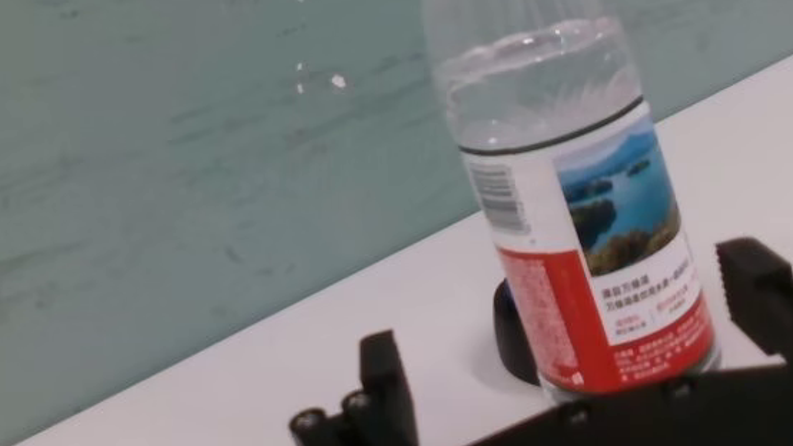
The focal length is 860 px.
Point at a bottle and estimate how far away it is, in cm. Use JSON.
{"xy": [537, 83], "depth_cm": 26.2}
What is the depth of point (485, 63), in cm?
26.9
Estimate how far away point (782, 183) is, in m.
0.49
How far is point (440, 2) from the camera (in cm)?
27.8
